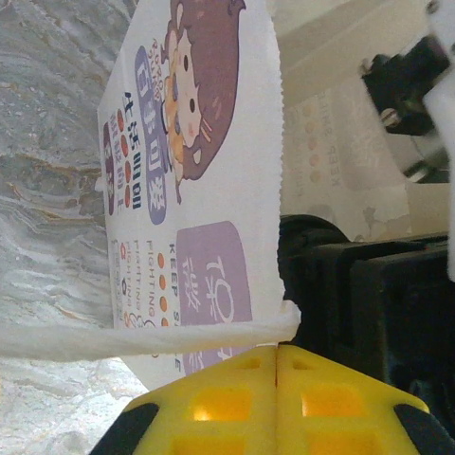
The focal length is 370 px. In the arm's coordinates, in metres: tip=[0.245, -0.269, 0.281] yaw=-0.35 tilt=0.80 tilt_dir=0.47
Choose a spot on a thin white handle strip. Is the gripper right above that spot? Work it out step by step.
Thin white handle strip: pixel (117, 346)
Spot straight below the gripper: (93, 297)
Offset right in the image: about -0.037 m (as if seen from straight overhead; perspective puts the point's pixel right of the landing spot)
Offset up in the image: about 0.008 m (as if seen from straight overhead; perspective puts the point's pixel below the landing spot)
Image right, in the arm's axes = (cos(yaw), sin(yaw)) = (cos(-0.35), sin(-0.35)) = (0.939, -0.343)
Image up, in the arm's axes = (-sin(yaw), cos(yaw)) = (0.343, 0.939)
Move = offset right * image right + offset up * image up = -0.037 * (0.939, -0.343) + 0.008 * (0.343, 0.939) = (-0.032, 0.020) m
New position = tip + move = (0.245, -0.269) + (-0.032, 0.020) = (0.213, -0.249) m
Distance to move = sqrt((-0.032)^2 + 0.020^2) = 0.038 m
Lined up (within 0.02 m)? 0.038 >= 0.02, so no
